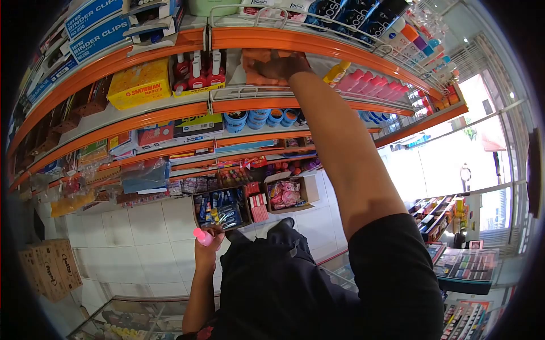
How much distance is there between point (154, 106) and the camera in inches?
12.76

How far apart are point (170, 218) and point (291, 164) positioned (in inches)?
50.78

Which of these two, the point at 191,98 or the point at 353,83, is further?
the point at 353,83

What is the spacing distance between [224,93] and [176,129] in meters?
0.248

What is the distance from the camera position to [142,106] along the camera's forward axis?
308mm

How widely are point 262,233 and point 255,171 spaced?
569mm

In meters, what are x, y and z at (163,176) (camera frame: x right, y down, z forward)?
(-0.486, 0.014, 0.670)

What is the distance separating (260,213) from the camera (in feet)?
4.063

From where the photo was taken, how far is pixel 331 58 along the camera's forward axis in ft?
1.574

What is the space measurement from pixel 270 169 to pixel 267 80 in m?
1.017

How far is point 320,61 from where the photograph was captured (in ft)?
1.537

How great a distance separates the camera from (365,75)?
36.9cm

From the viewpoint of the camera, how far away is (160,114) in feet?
1.246

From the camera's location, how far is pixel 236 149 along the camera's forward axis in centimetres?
81.6

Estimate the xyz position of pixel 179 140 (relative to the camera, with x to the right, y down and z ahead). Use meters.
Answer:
(-0.310, -0.108, 0.520)

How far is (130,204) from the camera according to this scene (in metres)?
1.125

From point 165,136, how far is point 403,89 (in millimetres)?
851

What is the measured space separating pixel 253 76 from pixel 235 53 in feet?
0.445

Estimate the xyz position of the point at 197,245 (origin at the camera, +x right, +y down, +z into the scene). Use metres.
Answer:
(-0.211, 0.204, 0.430)
